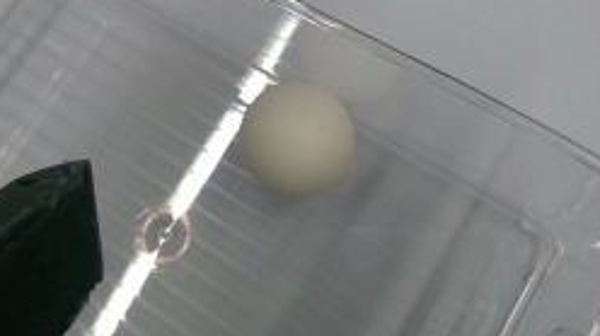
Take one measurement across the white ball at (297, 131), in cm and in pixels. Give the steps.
Physical size ≈ 4.2 cm
Edges: (297, 83), (297, 194)
Apparent size = 194 - 83 = 111 px
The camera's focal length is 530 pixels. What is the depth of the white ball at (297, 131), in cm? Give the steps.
Depth = focal length × physical size / apparent size = 530 × 4.2 / 111 = 20.1 cm
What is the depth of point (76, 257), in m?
0.075
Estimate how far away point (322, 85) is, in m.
0.218
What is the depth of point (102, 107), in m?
0.226
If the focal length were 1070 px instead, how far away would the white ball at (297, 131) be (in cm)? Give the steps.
Depth = focal length × physical size / apparent size = 1070 × 4.2 / 111 = 40.5 cm
